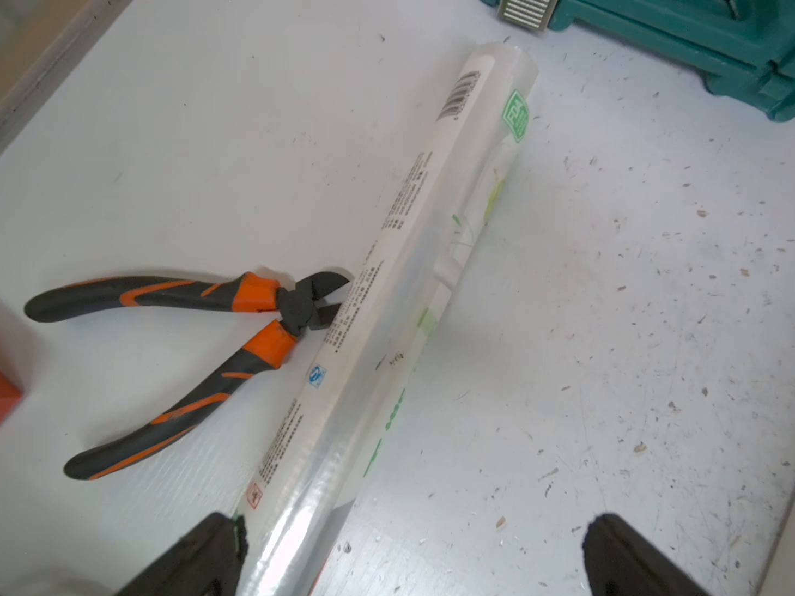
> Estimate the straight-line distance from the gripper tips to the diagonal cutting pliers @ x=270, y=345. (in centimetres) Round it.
13 centimetres
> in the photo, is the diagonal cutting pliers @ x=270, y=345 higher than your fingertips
yes
